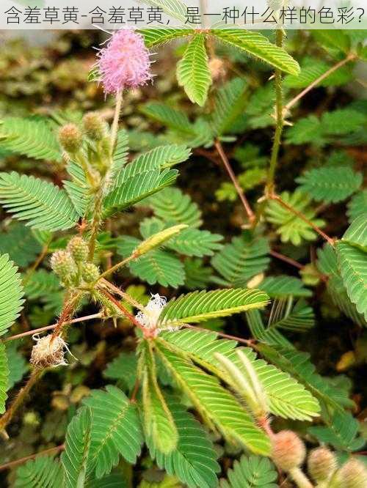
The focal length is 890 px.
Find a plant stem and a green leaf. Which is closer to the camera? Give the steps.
Plant stem: at (278, 119), depth ~ 31.2 cm
Green leaf: at (216, 404), depth ~ 22.7 cm
Comparison: 22.7 < 31.2
Closer: green leaf
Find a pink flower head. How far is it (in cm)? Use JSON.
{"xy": [124, 61], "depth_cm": 25.4}
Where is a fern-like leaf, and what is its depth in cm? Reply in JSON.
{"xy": [210, 305], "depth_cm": 25.2}
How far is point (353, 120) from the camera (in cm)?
38.1
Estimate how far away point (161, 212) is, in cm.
35.2
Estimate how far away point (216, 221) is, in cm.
41.4
